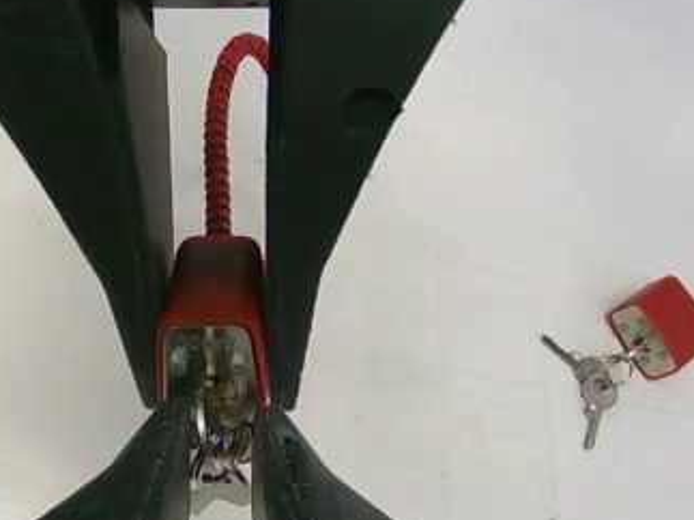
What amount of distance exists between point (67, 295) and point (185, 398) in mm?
144

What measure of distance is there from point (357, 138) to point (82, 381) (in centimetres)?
17.5

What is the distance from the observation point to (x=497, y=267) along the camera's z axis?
358 millimetres

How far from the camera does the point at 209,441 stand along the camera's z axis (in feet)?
0.47

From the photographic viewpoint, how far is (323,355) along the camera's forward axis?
30.3cm

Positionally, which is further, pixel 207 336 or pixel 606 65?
pixel 606 65

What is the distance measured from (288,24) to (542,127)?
0.33 meters

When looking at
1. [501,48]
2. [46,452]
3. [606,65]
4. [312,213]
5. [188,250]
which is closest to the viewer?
[312,213]

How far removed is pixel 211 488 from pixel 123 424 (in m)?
0.12

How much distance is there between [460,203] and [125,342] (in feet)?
0.78

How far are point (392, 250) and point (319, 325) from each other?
0.161 feet

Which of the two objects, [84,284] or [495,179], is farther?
[495,179]

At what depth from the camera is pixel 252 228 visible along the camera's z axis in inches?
12.29

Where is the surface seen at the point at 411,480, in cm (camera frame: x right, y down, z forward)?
(2.2, 7.8, 29.7)

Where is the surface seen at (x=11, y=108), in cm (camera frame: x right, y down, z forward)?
(-4.3, -2.0, 10.5)

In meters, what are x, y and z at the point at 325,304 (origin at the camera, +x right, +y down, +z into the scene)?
(-0.008, 0.017, 0.313)

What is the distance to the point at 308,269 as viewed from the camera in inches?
5.37

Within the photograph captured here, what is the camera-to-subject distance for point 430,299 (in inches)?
13.21

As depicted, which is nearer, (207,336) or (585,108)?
(207,336)

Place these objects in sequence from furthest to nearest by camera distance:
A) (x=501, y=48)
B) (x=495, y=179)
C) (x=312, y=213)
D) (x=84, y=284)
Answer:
1. (x=501, y=48)
2. (x=495, y=179)
3. (x=84, y=284)
4. (x=312, y=213)

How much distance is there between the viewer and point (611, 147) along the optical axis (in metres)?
0.42

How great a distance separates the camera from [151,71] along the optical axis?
0.14m

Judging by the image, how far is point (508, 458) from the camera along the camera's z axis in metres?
0.32
